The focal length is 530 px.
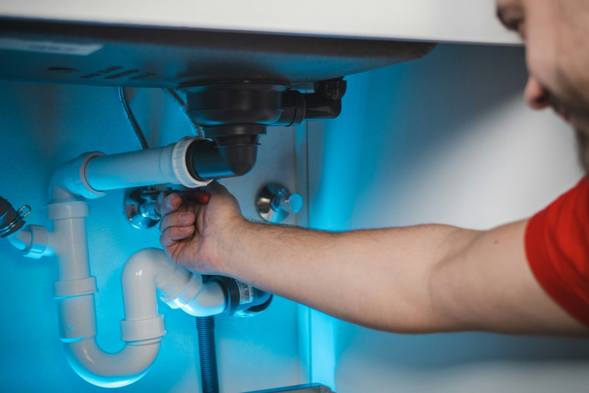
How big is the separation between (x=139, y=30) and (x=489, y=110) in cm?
45

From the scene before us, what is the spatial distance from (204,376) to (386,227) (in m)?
0.52

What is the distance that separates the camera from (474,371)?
718 millimetres

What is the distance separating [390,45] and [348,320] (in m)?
0.33

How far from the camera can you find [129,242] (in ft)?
3.28

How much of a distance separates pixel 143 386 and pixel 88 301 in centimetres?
25

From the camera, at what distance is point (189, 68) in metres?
0.59

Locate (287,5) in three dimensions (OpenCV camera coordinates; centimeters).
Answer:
(-1, -16, 44)

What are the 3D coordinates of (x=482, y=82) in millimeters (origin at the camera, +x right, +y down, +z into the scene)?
(248, -150, 695)

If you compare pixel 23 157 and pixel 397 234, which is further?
pixel 23 157

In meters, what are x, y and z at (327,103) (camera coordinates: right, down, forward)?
(0.05, -0.14, 0.83)

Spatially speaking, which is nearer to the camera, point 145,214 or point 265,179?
point 145,214

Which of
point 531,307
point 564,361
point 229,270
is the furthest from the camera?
point 229,270

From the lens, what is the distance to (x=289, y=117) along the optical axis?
762mm

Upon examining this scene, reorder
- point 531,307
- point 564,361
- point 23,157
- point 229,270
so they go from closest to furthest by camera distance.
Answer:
1. point 531,307
2. point 564,361
3. point 229,270
4. point 23,157

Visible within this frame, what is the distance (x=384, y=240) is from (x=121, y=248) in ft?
1.77

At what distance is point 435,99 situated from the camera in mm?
777

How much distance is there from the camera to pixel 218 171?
2.23 ft

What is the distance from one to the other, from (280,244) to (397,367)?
31 cm

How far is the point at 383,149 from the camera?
90 centimetres

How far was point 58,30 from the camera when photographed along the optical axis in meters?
0.42

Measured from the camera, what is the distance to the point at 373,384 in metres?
0.92

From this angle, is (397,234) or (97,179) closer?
(397,234)
